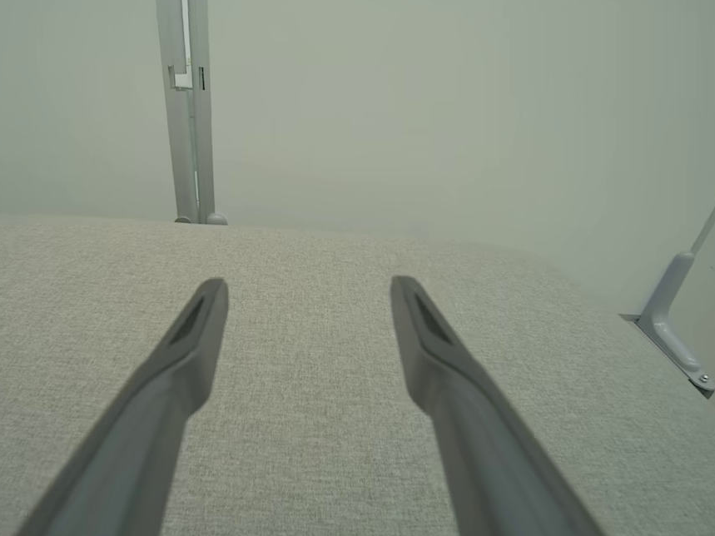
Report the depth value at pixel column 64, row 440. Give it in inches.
7.8

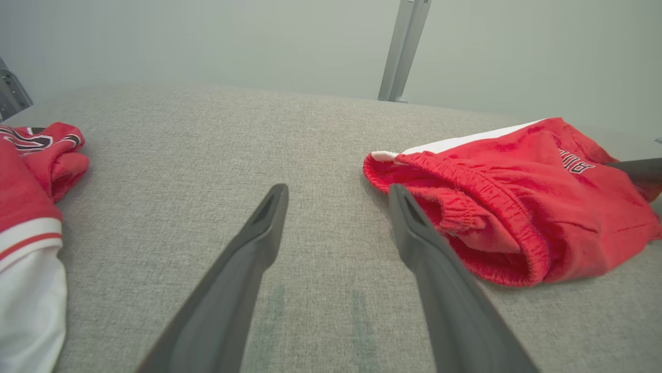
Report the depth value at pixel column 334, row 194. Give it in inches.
8.2

